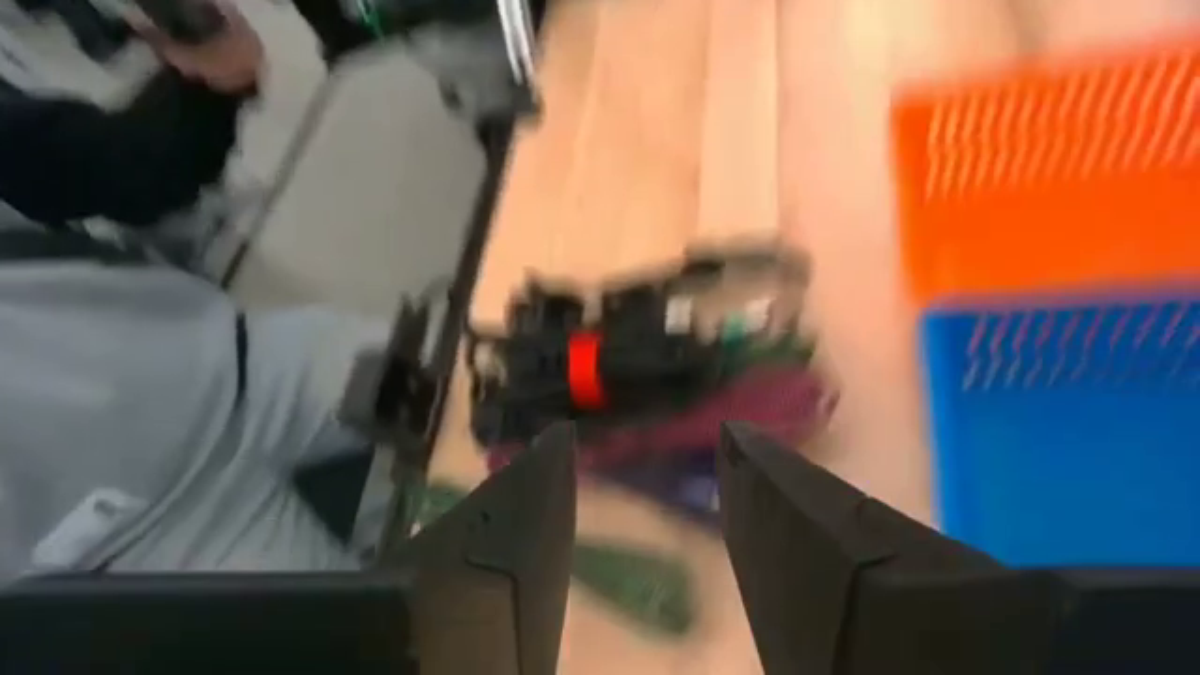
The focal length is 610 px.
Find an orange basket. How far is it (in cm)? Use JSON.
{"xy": [1047, 152], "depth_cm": 27.4}
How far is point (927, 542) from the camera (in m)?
0.06
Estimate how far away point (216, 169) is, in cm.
73.9
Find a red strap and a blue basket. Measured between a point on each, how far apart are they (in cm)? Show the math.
Red strap: pixel (585, 383), depth ≈ 26.7 cm
Blue basket: pixel (1064, 377), depth ≈ 23.2 cm
Offset across the image ≈ 18.5 cm
Depth offset = 26.7 - 23.2 = 3.5 cm
Straight-line distance = √(offset across the image² + depth offset²) = √(18.5² + 3.5²) = 18.8 cm
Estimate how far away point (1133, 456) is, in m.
0.22
